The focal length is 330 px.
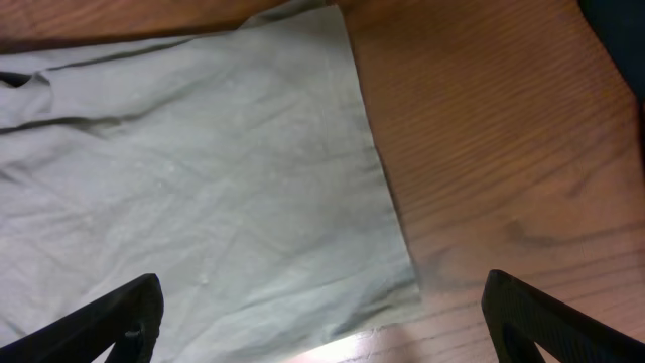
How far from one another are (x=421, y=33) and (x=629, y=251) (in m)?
0.242

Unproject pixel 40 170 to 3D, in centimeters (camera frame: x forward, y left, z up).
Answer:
(24.8, 21.3, 0.7)

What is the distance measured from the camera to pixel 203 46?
230mm

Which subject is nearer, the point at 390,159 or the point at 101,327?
the point at 101,327

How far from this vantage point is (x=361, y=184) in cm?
25.0

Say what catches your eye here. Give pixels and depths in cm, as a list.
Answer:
- leg hem (372, 182): 25.0 cm

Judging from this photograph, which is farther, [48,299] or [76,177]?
[48,299]

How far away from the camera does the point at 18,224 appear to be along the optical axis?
0.256m

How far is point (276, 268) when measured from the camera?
264mm

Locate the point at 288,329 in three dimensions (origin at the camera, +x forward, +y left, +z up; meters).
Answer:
(0.274, 0.026, -0.125)

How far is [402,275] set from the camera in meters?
0.265

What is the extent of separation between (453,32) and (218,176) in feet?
0.655

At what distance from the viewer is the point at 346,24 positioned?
22.7 cm

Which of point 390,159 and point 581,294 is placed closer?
point 390,159

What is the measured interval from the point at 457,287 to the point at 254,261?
0.167m

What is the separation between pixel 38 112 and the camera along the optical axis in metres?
0.239

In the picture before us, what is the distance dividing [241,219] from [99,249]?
0.390 ft

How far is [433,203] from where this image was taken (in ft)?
0.830
